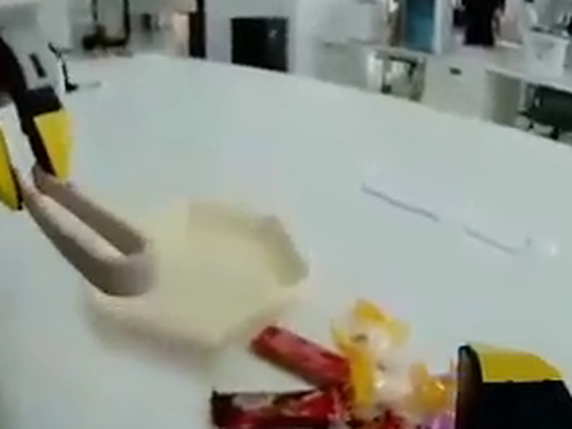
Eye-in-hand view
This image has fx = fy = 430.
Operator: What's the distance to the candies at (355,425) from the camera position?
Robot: Approx. 28 cm
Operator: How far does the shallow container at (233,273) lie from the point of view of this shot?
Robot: Approx. 43 cm
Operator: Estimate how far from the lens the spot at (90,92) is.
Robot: Approx. 117 cm
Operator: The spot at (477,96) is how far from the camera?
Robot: Approx. 226 cm
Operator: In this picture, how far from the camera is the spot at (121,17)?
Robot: Approx. 516 cm
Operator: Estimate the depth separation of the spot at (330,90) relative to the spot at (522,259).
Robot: Approx. 79 cm
